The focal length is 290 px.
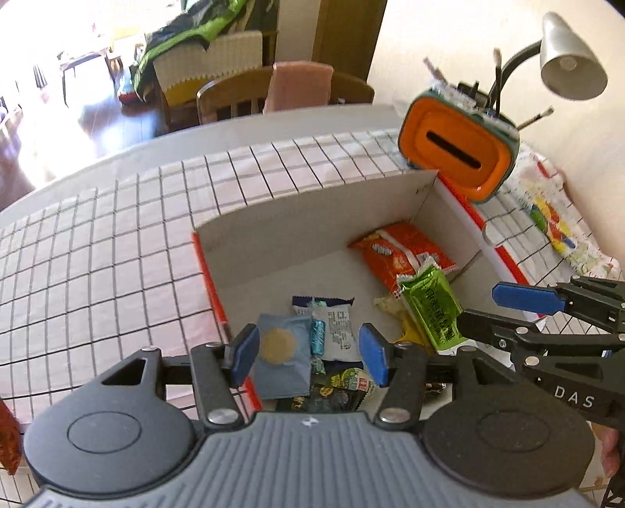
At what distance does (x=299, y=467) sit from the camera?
4.5cm

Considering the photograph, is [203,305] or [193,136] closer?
[203,305]

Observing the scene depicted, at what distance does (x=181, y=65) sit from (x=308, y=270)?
1689 mm

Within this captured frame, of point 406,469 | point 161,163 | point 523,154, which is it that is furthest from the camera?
point 523,154

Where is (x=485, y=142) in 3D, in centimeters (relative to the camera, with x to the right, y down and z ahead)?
(25.9, -17.4, 34.9)

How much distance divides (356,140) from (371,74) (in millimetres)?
788

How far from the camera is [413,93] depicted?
0.890 meters

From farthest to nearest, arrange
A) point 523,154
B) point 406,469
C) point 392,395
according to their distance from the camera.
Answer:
point 523,154
point 392,395
point 406,469

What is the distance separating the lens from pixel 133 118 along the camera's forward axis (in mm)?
1812

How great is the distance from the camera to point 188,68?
1.356m

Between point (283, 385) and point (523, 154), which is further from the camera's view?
point (523, 154)

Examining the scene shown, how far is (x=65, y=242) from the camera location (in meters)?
0.311

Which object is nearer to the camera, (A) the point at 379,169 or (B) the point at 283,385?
(B) the point at 283,385

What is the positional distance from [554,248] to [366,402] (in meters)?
0.476

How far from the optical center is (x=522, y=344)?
0.112 metres

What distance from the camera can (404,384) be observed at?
7.4cm

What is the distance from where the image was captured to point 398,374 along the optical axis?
80 millimetres

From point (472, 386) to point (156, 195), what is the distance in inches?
16.90

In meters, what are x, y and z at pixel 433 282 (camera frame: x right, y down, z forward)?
(0.118, 0.021, 0.263)

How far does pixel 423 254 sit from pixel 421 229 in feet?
0.212

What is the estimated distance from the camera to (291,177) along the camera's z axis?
1.387ft

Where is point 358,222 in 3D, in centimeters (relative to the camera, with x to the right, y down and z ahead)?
(5.5, -4.3, 32.6)

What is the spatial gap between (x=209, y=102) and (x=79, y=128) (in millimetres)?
2238
